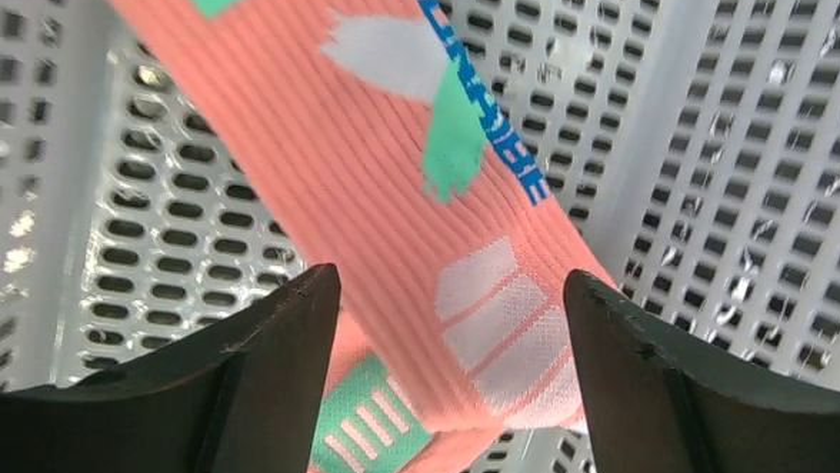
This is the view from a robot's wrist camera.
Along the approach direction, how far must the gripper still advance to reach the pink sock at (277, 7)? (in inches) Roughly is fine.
3 inches

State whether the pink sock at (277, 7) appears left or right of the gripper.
Left

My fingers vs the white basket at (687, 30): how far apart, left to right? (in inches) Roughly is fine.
4 inches to the right

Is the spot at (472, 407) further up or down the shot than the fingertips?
Down

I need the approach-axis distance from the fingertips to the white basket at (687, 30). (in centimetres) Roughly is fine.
11 centimetres

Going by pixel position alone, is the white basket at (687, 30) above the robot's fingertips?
Yes

